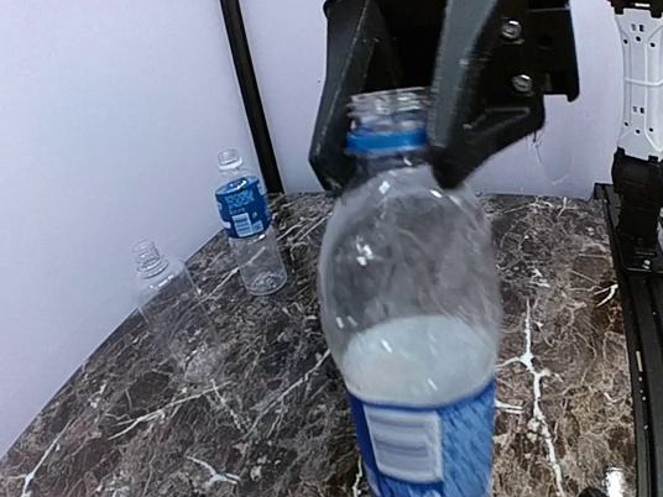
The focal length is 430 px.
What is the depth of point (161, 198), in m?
0.681
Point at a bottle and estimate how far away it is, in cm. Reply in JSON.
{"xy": [240, 195], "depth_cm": 50.4}
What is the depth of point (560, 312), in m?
0.470
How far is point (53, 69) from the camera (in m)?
0.429
